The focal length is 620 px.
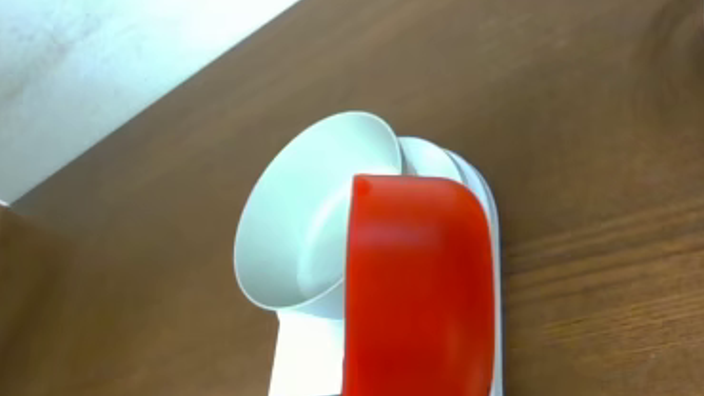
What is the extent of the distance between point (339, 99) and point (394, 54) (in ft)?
0.20

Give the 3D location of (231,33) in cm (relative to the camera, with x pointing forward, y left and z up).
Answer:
(72.1, 13.8, 18.8)

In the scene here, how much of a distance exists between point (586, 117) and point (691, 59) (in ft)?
0.19

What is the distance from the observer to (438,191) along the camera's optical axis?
0.12 m

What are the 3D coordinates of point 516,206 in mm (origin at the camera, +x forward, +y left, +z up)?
(355, -95, -5)

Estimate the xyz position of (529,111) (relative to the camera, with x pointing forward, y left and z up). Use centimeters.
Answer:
(38.5, -11.0, 5.3)

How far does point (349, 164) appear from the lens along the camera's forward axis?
381 mm

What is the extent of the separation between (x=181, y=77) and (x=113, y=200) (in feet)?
0.57

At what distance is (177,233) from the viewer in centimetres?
60.3

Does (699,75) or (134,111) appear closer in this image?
(699,75)

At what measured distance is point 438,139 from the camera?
0.43 meters

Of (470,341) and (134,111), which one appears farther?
(134,111)

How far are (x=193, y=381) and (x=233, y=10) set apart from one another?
413mm

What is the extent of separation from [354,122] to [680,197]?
0.559 feet

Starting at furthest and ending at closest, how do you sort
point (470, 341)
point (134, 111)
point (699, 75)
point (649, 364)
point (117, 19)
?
1. point (134, 111)
2. point (117, 19)
3. point (699, 75)
4. point (649, 364)
5. point (470, 341)

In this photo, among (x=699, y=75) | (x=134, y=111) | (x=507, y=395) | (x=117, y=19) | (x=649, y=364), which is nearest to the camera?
(x=649, y=364)

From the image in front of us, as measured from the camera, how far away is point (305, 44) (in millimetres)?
620

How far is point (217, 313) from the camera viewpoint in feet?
1.62

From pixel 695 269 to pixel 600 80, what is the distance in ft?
0.44

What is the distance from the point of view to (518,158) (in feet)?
1.22

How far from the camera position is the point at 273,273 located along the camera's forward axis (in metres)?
0.36

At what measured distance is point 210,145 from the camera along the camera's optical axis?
0.65m
